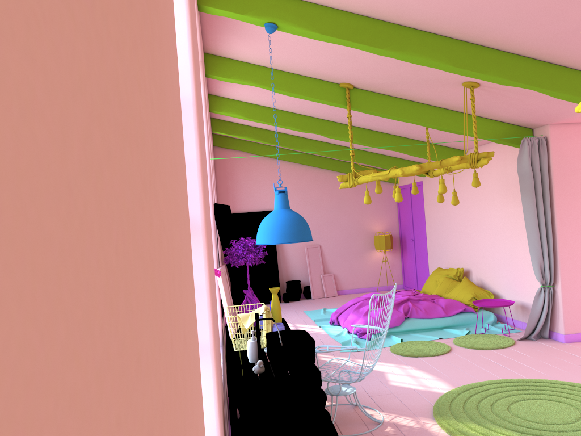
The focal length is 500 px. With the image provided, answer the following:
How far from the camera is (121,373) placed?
34 cm

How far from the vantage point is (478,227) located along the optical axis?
8766 mm

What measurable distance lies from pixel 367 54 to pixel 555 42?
6.11ft

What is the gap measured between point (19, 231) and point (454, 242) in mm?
10076

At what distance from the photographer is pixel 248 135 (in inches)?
407

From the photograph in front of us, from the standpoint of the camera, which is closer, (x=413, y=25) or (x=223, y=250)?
(x=413, y=25)

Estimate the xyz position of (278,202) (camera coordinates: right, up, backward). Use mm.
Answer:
(-110, 188, -4534)

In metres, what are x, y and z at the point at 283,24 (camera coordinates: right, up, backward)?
(-0.06, 1.80, -4.56)

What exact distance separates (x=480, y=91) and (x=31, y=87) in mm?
6424

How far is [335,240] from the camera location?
12.5 meters

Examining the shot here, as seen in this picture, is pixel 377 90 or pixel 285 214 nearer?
pixel 285 214

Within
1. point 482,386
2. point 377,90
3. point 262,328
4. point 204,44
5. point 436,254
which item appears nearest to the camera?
point 262,328

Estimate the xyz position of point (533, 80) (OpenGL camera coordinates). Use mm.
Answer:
(2348, 1379, -4859)

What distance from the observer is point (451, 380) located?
556cm

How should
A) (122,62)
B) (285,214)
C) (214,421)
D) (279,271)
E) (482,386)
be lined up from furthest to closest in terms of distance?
1. (279,271)
2. (482,386)
3. (285,214)
4. (214,421)
5. (122,62)

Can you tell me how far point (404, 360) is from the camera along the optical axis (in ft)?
21.2

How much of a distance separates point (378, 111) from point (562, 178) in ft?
8.59

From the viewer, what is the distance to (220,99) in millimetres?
8449

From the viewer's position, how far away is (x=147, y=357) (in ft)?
1.45

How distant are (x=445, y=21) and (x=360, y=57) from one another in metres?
1.33

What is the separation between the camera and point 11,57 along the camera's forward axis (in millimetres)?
188

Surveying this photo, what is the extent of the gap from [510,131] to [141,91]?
732 centimetres
